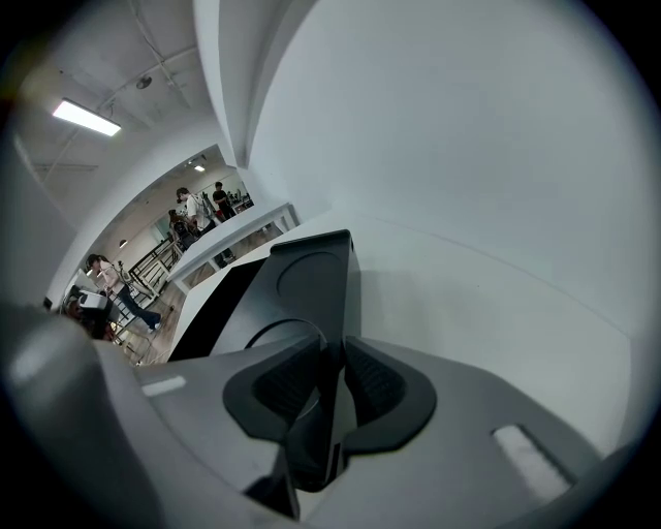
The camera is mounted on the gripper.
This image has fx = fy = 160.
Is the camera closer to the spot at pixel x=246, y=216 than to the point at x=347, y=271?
no
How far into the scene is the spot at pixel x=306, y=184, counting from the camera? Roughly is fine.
65 cm
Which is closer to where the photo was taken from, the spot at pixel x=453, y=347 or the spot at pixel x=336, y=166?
the spot at pixel x=453, y=347
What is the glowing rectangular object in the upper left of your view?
A ceiling light
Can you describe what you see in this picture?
A fisheye view shows dark gripper jaws in front of a black object on a white surface beside a white wall, with several people, a white table and a lit ceiling light in the room to the left.
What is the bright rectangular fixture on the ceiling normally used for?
Lighting the room
